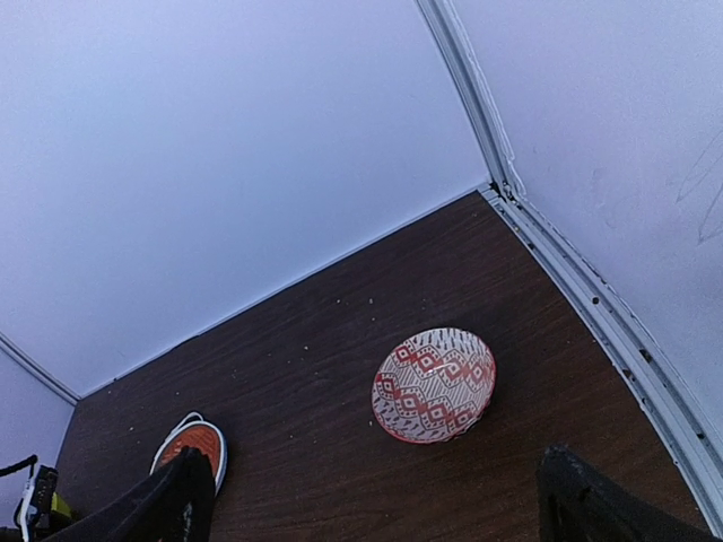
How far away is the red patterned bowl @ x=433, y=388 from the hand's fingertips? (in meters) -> 0.292 m
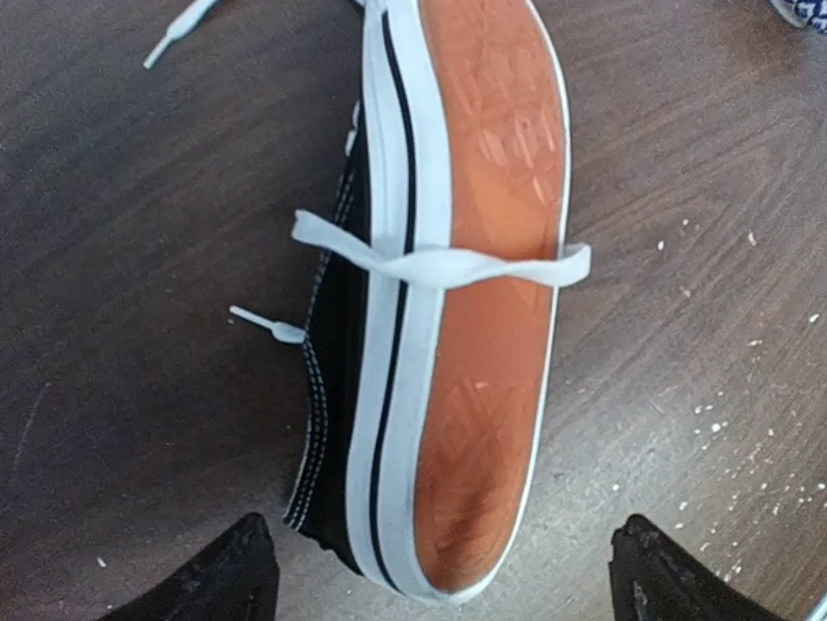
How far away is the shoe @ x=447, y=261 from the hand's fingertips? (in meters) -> 0.067 m
